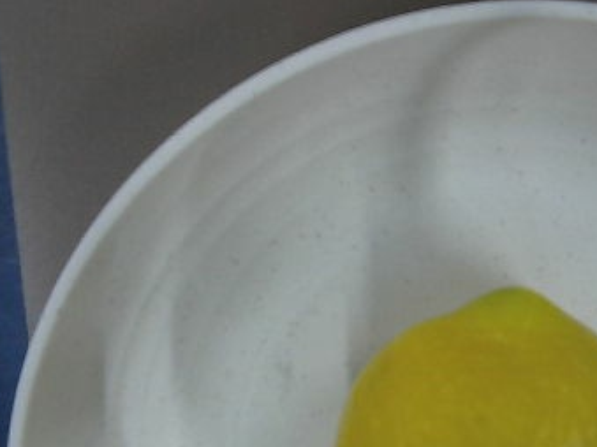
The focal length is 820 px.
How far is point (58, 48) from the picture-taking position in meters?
0.175

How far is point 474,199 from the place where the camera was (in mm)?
170

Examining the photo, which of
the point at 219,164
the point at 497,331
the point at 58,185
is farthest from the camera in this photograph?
the point at 58,185

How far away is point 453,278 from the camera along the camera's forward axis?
174 mm

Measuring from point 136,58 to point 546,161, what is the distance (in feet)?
0.287

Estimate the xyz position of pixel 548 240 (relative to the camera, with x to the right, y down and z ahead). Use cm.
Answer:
(5.3, 0.4, 17.1)

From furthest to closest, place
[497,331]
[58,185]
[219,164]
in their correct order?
[58,185], [219,164], [497,331]

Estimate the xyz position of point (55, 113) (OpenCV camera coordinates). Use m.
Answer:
(-0.050, -0.023, 0.177)

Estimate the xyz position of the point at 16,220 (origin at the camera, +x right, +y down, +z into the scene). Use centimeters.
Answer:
(-5.9, -0.1, 18.3)

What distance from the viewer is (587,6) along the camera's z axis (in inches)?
5.52

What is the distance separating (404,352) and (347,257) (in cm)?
3.6

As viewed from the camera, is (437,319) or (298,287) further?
(298,287)

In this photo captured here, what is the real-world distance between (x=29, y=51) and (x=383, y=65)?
74 millimetres

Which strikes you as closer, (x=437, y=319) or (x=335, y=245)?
(x=437, y=319)

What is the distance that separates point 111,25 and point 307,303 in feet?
0.230

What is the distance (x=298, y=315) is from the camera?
17.8 cm

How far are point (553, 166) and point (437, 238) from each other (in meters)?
0.029

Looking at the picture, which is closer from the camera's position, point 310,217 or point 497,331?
point 497,331

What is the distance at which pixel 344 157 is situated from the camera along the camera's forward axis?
0.167 metres

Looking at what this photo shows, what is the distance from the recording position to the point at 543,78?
156 mm

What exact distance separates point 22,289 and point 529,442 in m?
0.115

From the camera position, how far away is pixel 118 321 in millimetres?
170

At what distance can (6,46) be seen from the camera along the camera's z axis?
17.5 centimetres
